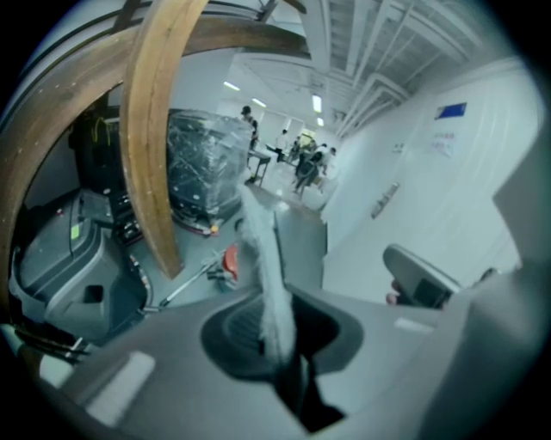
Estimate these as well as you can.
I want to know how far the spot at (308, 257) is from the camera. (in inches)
58.9
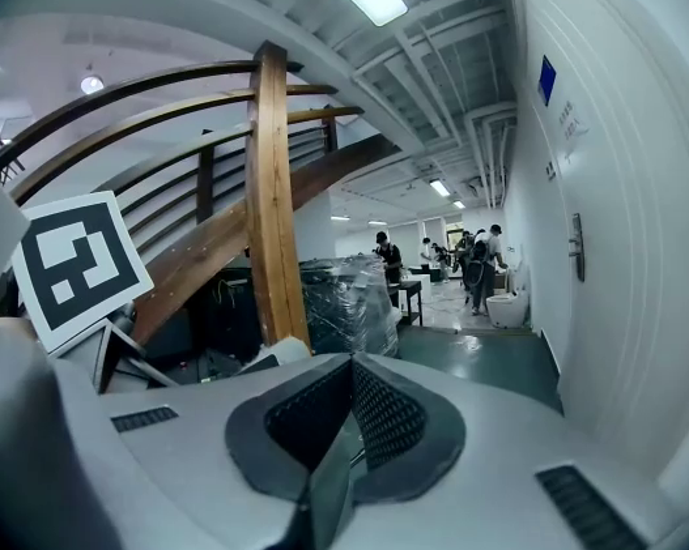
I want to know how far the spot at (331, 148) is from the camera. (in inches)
116.9
